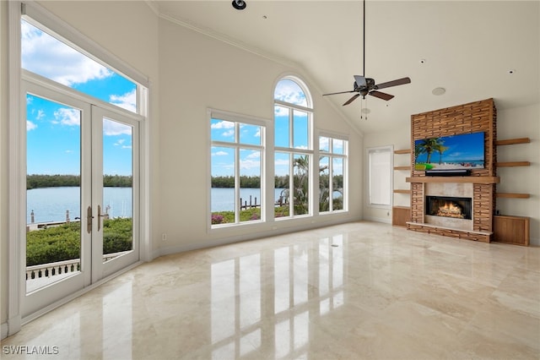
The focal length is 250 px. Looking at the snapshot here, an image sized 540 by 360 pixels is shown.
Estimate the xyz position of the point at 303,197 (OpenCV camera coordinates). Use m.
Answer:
(1.02, 0.53, 7.66)

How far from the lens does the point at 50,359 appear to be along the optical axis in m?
2.10

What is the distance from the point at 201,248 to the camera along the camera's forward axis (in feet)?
17.8

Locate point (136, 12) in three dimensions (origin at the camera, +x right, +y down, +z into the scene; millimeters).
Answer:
(-2204, -2761, 4129)

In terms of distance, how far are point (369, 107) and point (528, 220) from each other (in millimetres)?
4766

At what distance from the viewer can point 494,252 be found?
527cm

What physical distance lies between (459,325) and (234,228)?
4.43 metres

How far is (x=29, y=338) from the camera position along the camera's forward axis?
7.72ft

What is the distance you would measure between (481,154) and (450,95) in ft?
5.44

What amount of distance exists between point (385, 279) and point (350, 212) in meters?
5.27

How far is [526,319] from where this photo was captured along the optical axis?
2705 millimetres

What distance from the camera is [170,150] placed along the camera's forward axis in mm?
5000

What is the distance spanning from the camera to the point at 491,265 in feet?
14.5

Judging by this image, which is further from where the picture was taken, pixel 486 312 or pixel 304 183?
pixel 304 183

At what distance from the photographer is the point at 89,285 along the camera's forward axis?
3.45 m

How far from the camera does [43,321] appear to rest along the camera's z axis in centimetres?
264

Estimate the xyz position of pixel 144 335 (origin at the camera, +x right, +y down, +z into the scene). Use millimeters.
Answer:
(-1199, 1489, 2396)

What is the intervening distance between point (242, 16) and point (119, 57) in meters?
2.62

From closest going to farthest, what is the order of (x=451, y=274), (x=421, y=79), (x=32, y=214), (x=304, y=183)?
(x=32, y=214)
(x=451, y=274)
(x=421, y=79)
(x=304, y=183)

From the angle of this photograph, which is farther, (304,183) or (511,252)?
(304,183)

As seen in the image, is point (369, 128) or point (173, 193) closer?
point (173, 193)

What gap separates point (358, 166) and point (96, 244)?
8.15 metres

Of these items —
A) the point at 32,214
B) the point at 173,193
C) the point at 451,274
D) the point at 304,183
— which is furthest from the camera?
the point at 304,183
